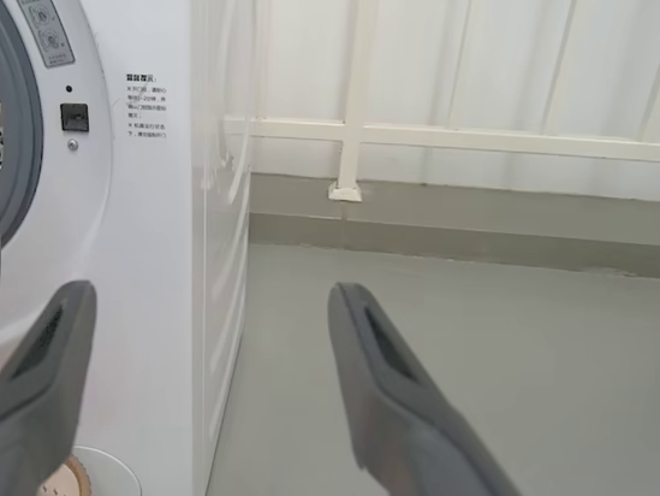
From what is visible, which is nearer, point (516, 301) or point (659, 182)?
point (516, 301)

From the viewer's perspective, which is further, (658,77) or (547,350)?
(658,77)

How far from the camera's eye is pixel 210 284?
1.951 ft

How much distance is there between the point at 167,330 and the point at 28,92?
0.237 m

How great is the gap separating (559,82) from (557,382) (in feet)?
2.272

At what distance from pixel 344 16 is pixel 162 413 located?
1122mm

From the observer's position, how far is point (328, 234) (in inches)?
54.78

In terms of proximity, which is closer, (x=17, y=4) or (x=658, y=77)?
(x=17, y=4)

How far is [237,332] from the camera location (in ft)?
3.079

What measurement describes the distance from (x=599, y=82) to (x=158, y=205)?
1.269 metres

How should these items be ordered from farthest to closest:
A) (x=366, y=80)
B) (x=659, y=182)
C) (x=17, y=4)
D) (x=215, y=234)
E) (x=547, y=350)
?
1. (x=659, y=182)
2. (x=366, y=80)
3. (x=547, y=350)
4. (x=215, y=234)
5. (x=17, y=4)

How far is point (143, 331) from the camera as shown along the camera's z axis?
0.512 metres

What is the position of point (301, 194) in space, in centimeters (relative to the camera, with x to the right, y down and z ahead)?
(-7.8, -13.2, 148.1)

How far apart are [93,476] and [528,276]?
3.462 ft

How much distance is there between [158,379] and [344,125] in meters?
0.982

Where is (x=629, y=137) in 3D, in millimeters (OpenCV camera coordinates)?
(655, -248, 1497)

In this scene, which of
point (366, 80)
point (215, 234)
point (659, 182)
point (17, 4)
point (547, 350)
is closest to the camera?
point (17, 4)

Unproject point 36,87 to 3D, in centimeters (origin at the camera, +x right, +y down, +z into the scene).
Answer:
(-23.9, -13.3, 44.2)

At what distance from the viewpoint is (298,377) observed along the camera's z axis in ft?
3.157

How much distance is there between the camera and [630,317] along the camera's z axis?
1266mm

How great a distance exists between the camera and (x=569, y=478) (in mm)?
848

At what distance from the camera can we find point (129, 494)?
1.972 ft

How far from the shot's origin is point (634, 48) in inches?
56.10
